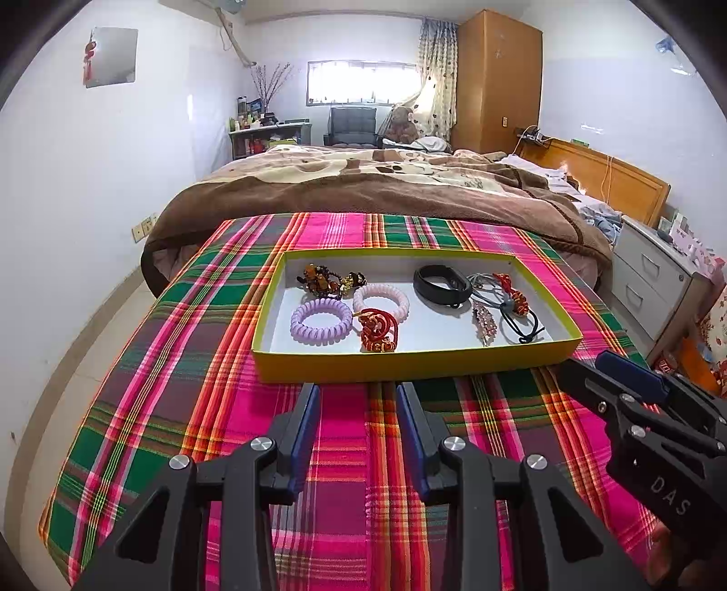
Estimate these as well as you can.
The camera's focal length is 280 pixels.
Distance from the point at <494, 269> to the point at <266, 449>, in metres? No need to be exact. 0.32 m
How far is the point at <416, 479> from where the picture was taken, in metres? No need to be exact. 0.07 m
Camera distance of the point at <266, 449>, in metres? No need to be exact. 0.07 m
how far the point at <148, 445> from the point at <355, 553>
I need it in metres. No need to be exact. 0.16 m
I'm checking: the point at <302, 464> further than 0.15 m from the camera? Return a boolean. false
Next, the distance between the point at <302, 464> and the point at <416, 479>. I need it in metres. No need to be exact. 0.04 m
